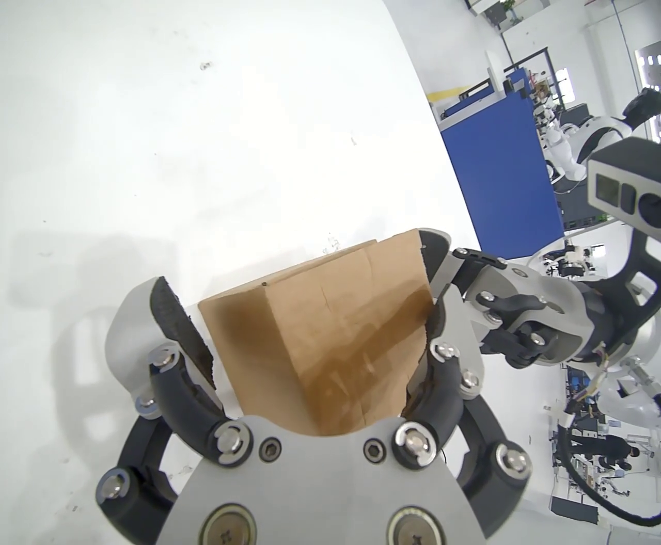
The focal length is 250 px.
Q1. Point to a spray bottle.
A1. I can't tell, because I don't see any spray bottle.

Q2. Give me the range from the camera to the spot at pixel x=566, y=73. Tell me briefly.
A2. The depth of the spot at pixel x=566, y=73 is 155.9 inches.

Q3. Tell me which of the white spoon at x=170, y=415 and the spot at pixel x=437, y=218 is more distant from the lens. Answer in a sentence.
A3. I can't answer that: there isn't a white spoon in the photo.

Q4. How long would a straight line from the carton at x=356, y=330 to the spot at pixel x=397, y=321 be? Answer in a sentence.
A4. Taking depth into account, the carton at x=356, y=330 and the spot at pixel x=397, y=321 are 1.0 inches apart.

